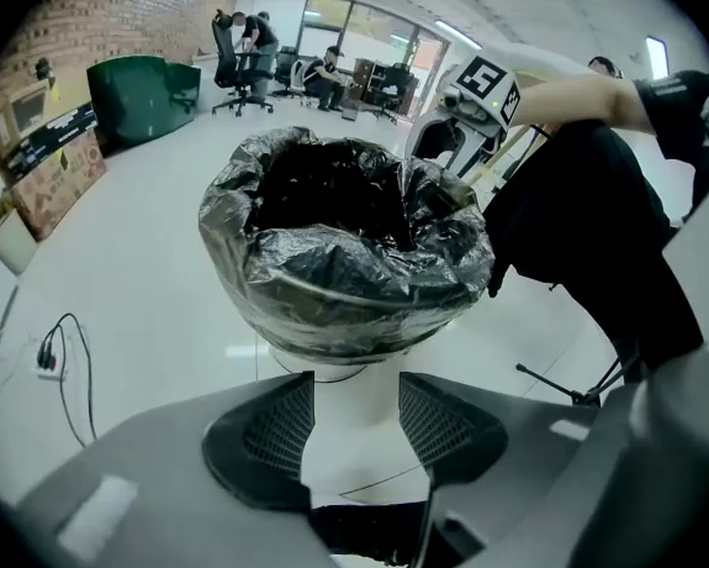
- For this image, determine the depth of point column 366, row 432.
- around 0.290 metres
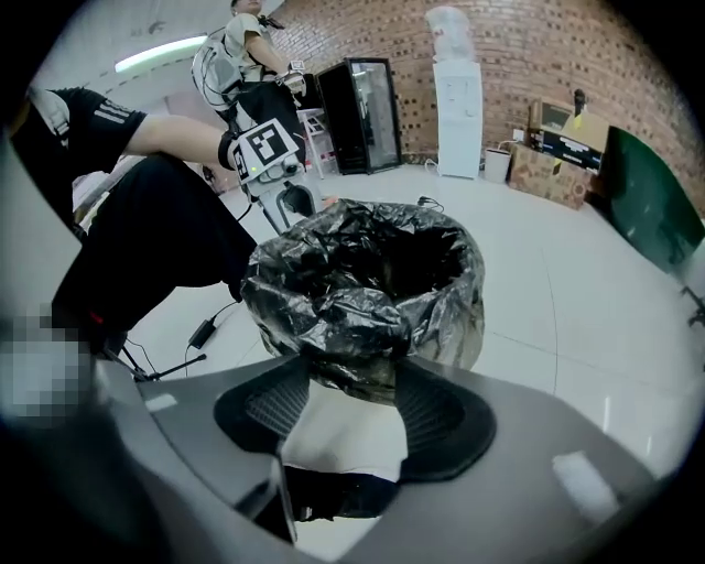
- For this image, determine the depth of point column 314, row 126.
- around 1.389 metres
